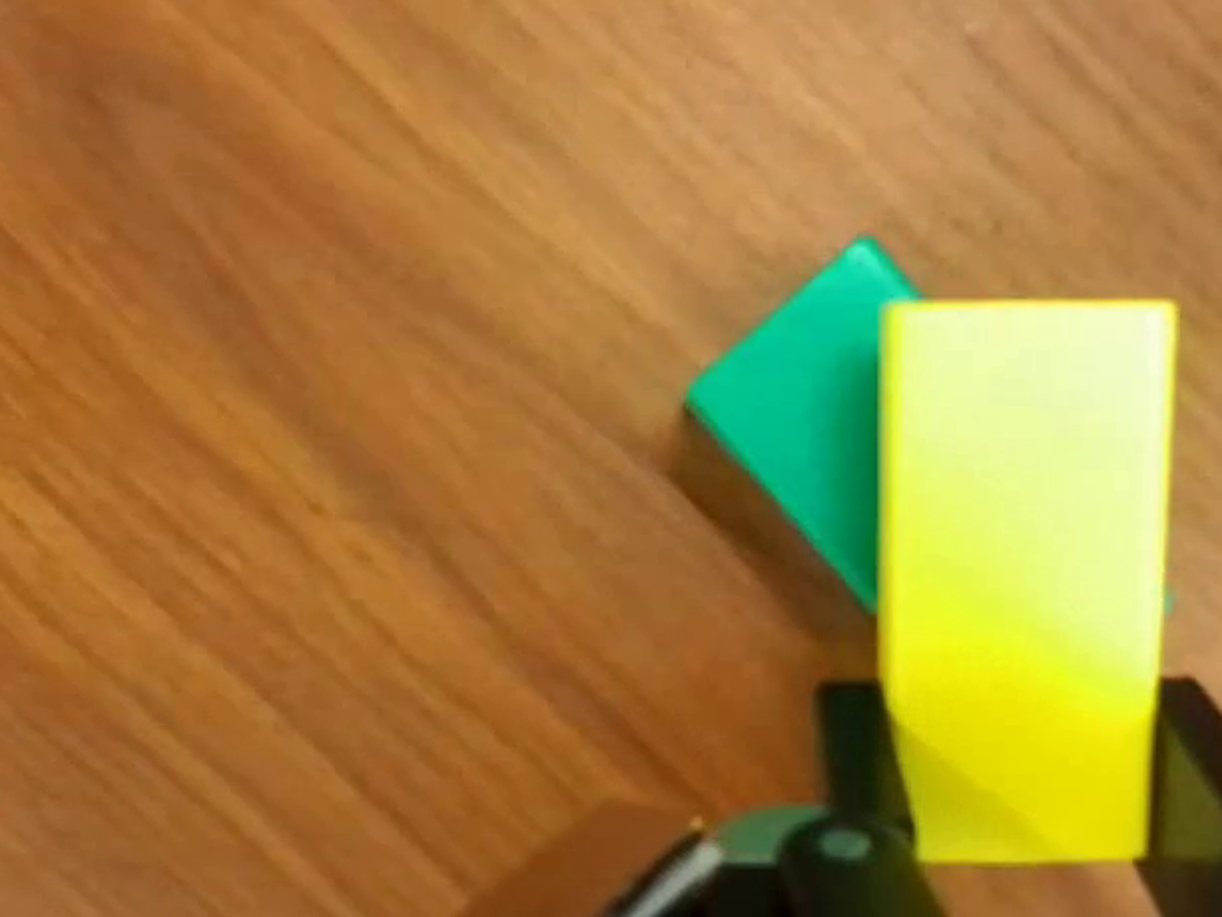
I need the yellow block at pixel (1025, 387) at the green block at pixel (786, 397). Do I move it left or right in the picture?
1) left
2) right
1
At a 0.7in opening, is the yellow block at pixel (1025, 387) narrow enough for the gripper fingers?
1) Yes
2) No
2
